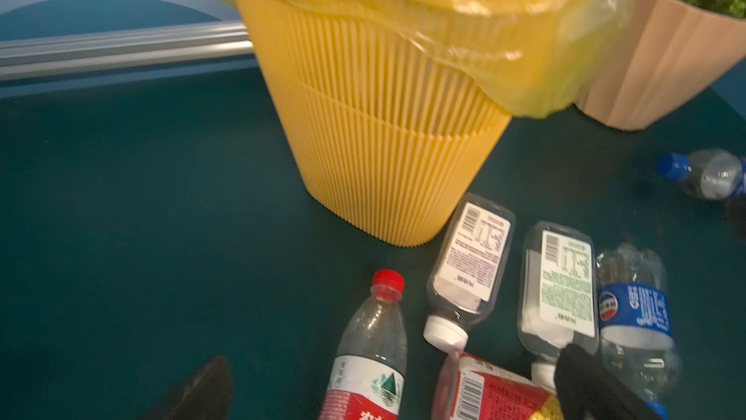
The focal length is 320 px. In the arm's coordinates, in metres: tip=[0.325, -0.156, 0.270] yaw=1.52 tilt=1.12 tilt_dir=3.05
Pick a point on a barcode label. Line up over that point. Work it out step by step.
Barcode label: at (472, 382)
Where the gripper would land: (360, 414)
Offset right in the picture ≈ 0.088 m
Offset up in the picture ≈ 0.019 m
Picture right, in the arm's axes = (cos(yaw), sin(yaw)) = (cos(1.52), sin(1.52)) = (0.051, 0.999)
Picture up, in the arm's axes = (-sin(yaw), cos(yaw)) = (-0.999, 0.051)
Move = offset right * picture right + offset up * picture up = 0.088 * (0.051, 0.999) + 0.019 * (-0.999, 0.051) = (-0.014, 0.089) m
Target = tip + move = (0.325, -0.156) + (-0.014, 0.089) = (0.311, -0.067) m
Distance to move = sqrt((-0.014)^2 + 0.089^2) = 0.090 m
Lined up already (within 0.02 m)? 0.090 >= 0.02, so no
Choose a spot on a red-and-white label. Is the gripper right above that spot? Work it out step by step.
Red-and-white label: at (366, 384)
Where the gripper would land: (360, 414)
Offset right in the picture ≈ 0.004 m
Offset up in the picture ≈ 0.018 m
Picture right, in the arm's axes = (cos(yaw), sin(yaw)) = (cos(1.52), sin(1.52)) = (0.051, 0.999)
Picture up, in the arm's axes = (-sin(yaw), cos(yaw)) = (-0.999, 0.051)
Move = offset right * picture right + offset up * picture up = 0.004 * (0.051, 0.999) + 0.018 * (-0.999, 0.051) = (-0.018, 0.005) m
Target = tip + move = (0.325, -0.156) + (-0.018, 0.005) = (0.307, -0.151) m
Distance to move = sqrt((-0.018)^2 + 0.005^2) = 0.019 m
Lined up (within 0.02 m)? 0.019 < 0.02, so yes
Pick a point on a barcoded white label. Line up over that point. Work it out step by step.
Barcoded white label: at (475, 248)
Where the gripper would land: (360, 414)
Offset right in the picture ≈ 0.118 m
Offset up in the picture ≈ 0.138 m
Picture right, in the arm's axes = (cos(yaw), sin(yaw)) = (cos(1.52), sin(1.52)) = (0.051, 0.999)
Picture up, in the arm's axes = (-sin(yaw), cos(yaw)) = (-0.999, 0.051)
Move = offset right * picture right + offset up * picture up = 0.118 * (0.051, 0.999) + 0.138 * (-0.999, 0.051) = (-0.132, 0.125) m
Target = tip + move = (0.325, -0.156) + (-0.132, 0.125) = (0.193, -0.031) m
Distance to move = sqrt((-0.132)^2 + 0.125^2) = 0.182 m
Lined up already (within 0.02 m)? 0.182 >= 0.02, so no
